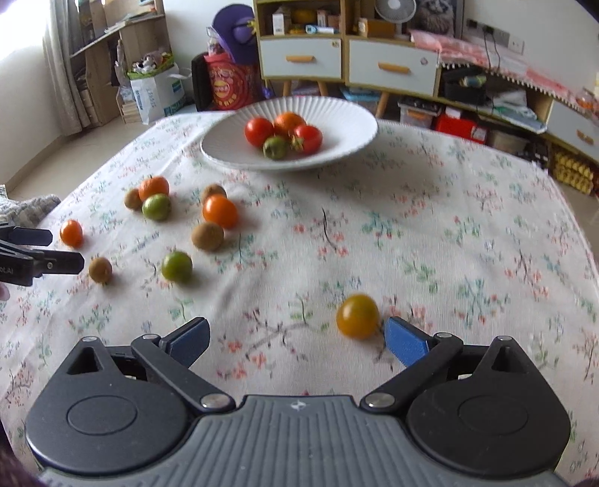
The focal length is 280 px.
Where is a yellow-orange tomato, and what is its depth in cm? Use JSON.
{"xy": [357, 315], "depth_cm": 17.1}
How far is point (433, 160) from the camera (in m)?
0.325
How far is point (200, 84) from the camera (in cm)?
118.9
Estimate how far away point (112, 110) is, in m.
1.632
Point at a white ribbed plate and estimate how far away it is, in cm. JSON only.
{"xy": [337, 116], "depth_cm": 34.1}
